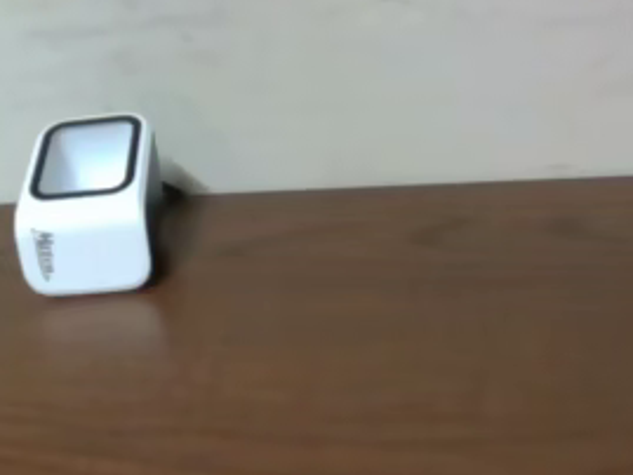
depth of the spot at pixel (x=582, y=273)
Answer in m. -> Looking through the camera, the spot at pixel (x=582, y=273) is about 0.479 m away.
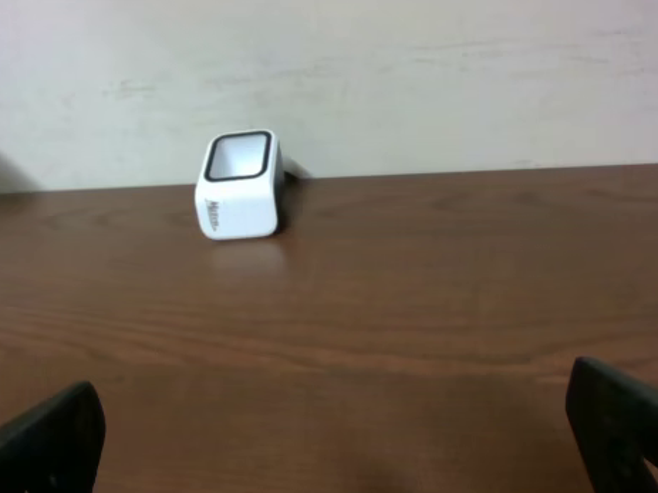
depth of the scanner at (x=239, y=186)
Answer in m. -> Looking through the camera, the scanner at (x=239, y=186) is about 0.485 m away.
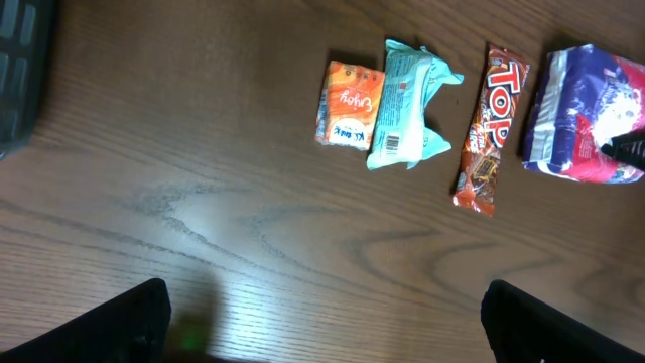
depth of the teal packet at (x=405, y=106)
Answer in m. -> Looking through the camera, the teal packet at (x=405, y=106) is about 0.309 m away.
